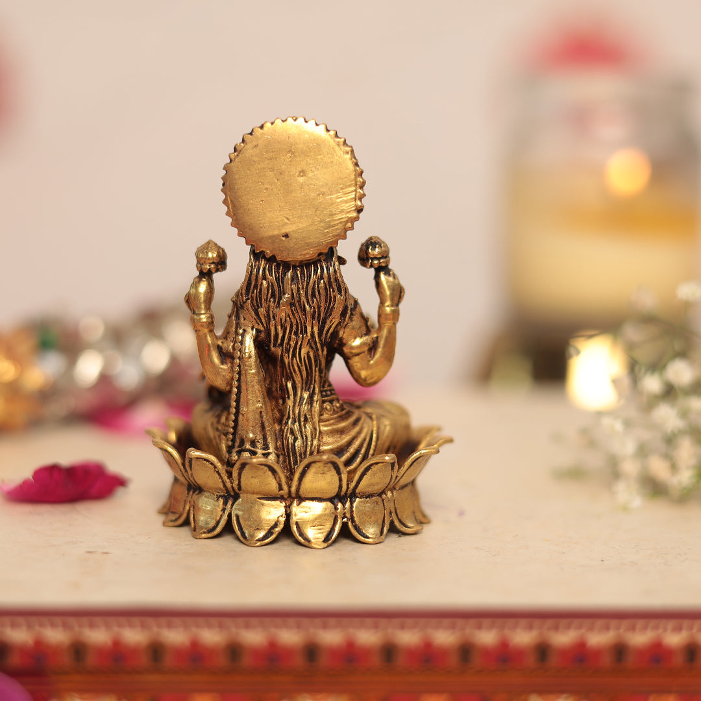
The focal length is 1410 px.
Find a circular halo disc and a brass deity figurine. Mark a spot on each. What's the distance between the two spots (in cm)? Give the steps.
Circular halo disc: pixel (293, 189), depth ≈ 22.5 cm
Brass deity figurine: pixel (289, 362), depth ≈ 23.2 cm
Gap across the image ≈ 2.8 cm
Depth gap = 23.2 - 22.5 = 0.7 cm
Total distance = sqrt(gap across the image^2 + depth gap^2) = sqrt(2.8^2 + 0.7^2) = 2.9 cm
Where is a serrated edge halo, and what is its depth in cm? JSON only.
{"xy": [339, 145], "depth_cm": 22.6}
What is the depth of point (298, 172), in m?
0.23
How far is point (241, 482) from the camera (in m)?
0.23
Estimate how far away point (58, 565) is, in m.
0.22
